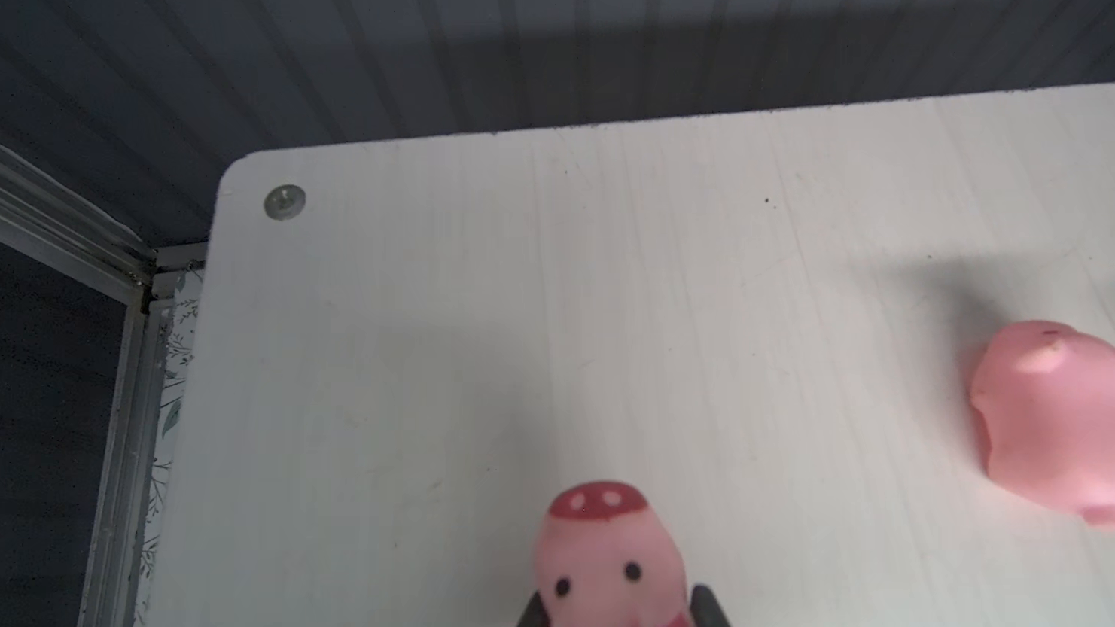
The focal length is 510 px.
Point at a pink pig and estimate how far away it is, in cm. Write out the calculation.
Location: (1058, 388)
Endpoints: (1038, 503), (1094, 337)
Apparent span = √((1094 - 1038)² + (503 - 337)²) = 175 px
Real span ≈ 3.9 cm
Distance from the camera = focal length × real span / apparent span = 510 × 3.9 / 175 = 11.4 cm
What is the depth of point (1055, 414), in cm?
11.8
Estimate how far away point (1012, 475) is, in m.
0.125
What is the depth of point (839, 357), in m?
0.145
